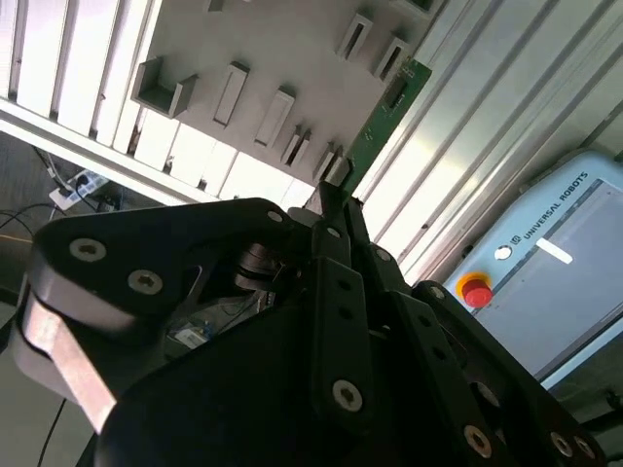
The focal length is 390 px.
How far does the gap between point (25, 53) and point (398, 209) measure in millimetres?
391

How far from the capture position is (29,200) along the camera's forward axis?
138.1 cm

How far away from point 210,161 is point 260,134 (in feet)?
0.226

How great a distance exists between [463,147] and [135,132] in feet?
1.086

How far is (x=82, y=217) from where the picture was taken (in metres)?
0.080

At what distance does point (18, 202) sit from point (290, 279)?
5.429ft

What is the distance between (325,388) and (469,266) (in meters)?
0.380

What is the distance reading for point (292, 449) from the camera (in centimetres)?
6.1

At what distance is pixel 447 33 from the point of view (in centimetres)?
32.9

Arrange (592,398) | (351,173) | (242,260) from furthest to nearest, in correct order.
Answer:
(592,398), (351,173), (242,260)

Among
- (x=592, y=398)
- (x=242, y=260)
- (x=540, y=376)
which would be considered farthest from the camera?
(x=592, y=398)

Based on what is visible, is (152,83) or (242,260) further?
(152,83)

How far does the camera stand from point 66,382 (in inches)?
3.12

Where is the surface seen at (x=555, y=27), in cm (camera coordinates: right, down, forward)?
(20.8, -17.3, 32.4)

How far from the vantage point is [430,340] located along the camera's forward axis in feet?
0.295

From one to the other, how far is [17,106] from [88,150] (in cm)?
7.2

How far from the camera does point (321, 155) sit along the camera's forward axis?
38.4cm

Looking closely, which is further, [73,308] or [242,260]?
[242,260]

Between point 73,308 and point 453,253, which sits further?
point 453,253

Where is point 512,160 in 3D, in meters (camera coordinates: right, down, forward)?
(0.203, -0.071, 0.385)

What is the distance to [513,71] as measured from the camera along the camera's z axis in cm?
34.3

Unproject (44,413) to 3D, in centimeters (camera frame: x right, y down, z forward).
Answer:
(-105.4, 72.4, 151.1)

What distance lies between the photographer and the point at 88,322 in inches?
2.75
